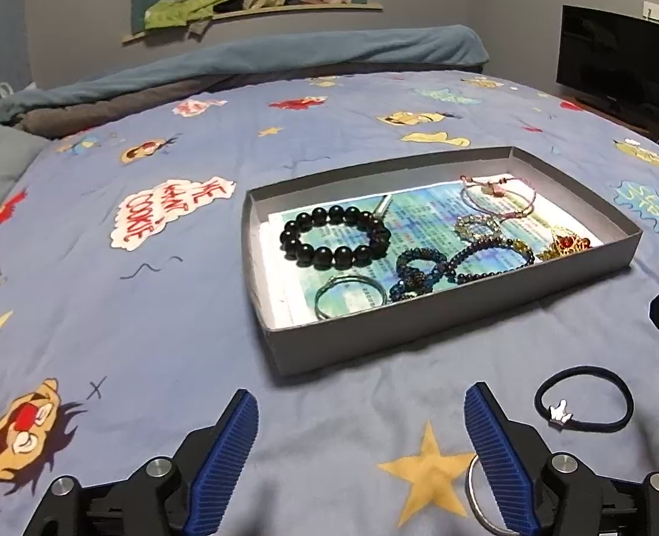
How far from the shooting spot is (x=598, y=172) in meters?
0.392

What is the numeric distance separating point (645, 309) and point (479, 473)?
0.178 m

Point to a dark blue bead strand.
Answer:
[456, 264]

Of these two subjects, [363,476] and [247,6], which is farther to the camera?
[247,6]

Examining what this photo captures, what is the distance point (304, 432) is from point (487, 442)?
101 mm

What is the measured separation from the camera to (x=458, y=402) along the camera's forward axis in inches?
6.57

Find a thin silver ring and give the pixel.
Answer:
(474,500)

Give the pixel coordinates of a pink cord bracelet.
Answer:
(498, 193)

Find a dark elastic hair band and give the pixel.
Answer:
(584,399)

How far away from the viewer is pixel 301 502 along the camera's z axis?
0.134 meters

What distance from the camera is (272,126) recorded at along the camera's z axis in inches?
24.18

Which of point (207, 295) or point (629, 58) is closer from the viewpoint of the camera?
point (207, 295)

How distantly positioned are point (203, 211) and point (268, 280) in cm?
15.0

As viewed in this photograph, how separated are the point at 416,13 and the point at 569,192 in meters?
2.412

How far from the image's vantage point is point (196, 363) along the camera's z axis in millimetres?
207

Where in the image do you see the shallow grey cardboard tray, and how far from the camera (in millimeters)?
[438,317], 193 millimeters

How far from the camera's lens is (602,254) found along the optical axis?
205 millimetres

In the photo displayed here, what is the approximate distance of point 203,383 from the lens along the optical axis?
195mm

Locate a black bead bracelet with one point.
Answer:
(335, 238)

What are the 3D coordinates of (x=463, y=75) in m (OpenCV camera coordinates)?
(0.432, -0.663, 1.047)

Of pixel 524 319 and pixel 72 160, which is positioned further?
pixel 72 160

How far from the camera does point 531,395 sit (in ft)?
0.532

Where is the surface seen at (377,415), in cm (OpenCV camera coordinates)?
(2.3, 7.1, 16.6)
